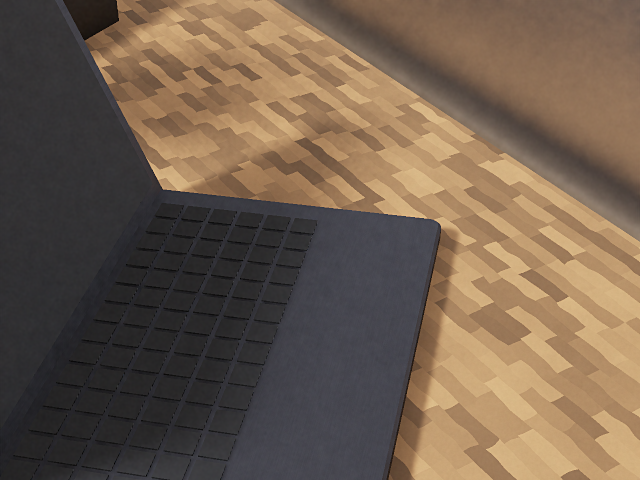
- How much distance separates the camera from pixel x=113, y=6?
A) 173.1 cm
B) 104.8 cm
- B)
- Pixel x=522, y=130 or the laptop @ x=182, y=301: which one is nearer the camera?
A) the laptop @ x=182, y=301
B) pixel x=522, y=130
- A)
- What's the camera depth reading for pixel x=158, y=240?
A) 265.0 cm
B) 74.6 cm
C) 113.8 cm
D) 173.7 cm
- B)
- I need to know if pixel x=22, y=89 is closer than 96 cm to the camera.
A) Yes
B) No
- A)
- What is the distance between the camera and pixel x=531, y=268?
A) 117.4 cm
B) 73.9 cm
- B)
